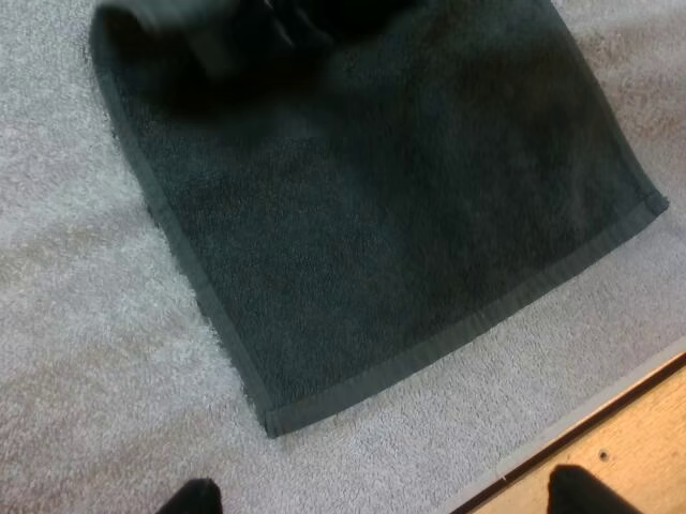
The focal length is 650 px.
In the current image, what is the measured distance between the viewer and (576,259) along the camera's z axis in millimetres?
380

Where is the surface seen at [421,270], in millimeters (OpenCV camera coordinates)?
(34, 1, 347)

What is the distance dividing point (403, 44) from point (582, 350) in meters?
0.200

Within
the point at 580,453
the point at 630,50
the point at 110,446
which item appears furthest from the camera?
the point at 630,50

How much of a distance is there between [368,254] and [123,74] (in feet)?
0.488

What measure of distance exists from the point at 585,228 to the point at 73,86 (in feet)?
0.938

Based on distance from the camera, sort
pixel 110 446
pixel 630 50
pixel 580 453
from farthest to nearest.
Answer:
pixel 630 50
pixel 580 453
pixel 110 446

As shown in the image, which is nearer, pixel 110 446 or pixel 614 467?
pixel 110 446

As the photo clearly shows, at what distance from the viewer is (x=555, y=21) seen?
1.352ft

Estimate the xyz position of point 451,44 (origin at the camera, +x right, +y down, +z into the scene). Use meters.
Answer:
(0.055, -0.130, 0.381)

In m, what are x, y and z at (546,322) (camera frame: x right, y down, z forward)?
(0.105, 0.030, 0.365)

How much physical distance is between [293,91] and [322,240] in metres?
0.082

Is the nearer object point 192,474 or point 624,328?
point 192,474

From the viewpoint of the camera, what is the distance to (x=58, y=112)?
306mm

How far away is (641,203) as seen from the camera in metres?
0.405

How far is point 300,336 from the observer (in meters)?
0.318

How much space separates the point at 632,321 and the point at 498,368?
3.72 inches

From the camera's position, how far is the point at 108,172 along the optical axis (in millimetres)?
307

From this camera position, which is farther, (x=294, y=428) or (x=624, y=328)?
(x=624, y=328)

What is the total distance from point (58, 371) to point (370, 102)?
0.205m

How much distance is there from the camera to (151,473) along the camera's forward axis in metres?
0.285

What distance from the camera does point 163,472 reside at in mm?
287

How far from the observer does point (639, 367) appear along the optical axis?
37.8cm
